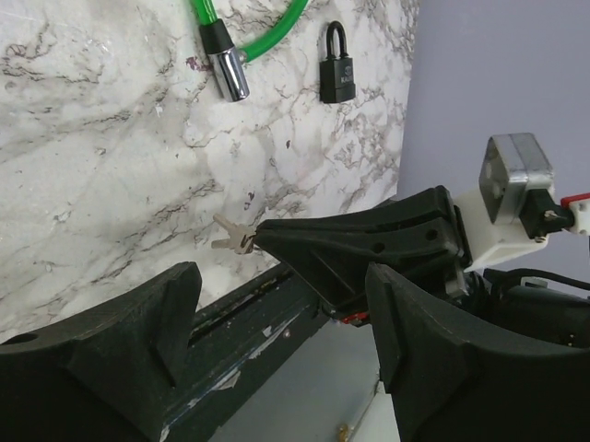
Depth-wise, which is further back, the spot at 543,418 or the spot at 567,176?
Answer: I think the spot at 567,176.
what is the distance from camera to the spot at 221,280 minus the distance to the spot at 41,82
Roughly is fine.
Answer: It's 6 inches deeper.
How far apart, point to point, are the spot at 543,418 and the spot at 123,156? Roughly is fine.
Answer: Somewhere around 10 inches.
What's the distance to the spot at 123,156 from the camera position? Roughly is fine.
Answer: I'd estimate 9 inches.
